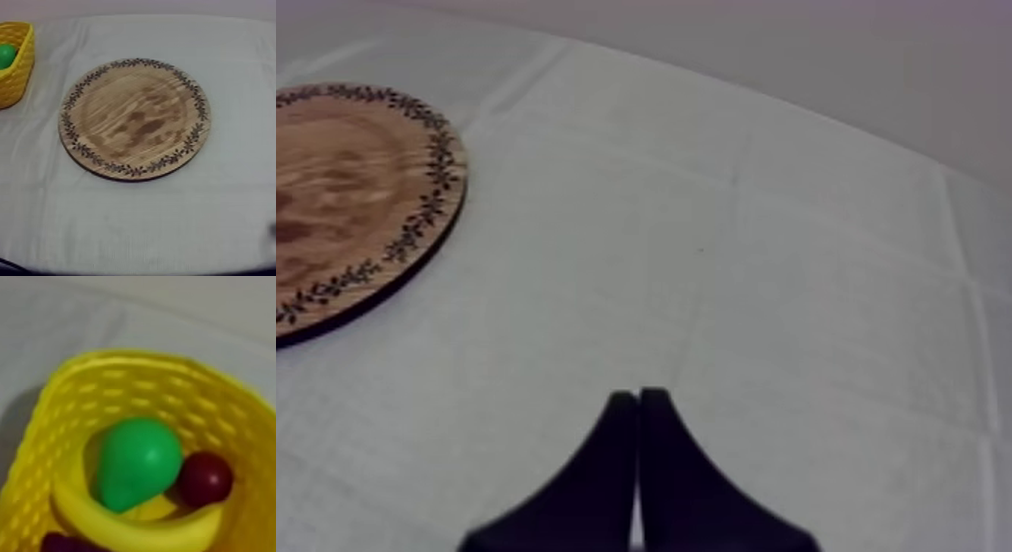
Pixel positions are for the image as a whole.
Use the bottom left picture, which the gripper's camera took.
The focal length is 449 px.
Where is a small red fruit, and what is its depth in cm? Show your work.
Location: (204, 478)
Endpoints: (174, 486), (231, 470)
Apparent size = sqrt((231 - 174)**2 + (486 - 470)**2) = 59 px
Real size ~ 5.3 cm
Distance = focal length * real size / apparent size = 449 * 5.3 / 59 = 40.3 cm
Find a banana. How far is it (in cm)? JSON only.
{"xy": [138, 533], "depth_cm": 36.5}
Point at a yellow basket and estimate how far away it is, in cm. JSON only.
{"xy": [16, 501], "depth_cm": 29.8}
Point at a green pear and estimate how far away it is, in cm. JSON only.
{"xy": [135, 461], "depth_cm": 36.6}
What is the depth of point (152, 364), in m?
0.35
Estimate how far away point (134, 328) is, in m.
0.50
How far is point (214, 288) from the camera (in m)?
0.47
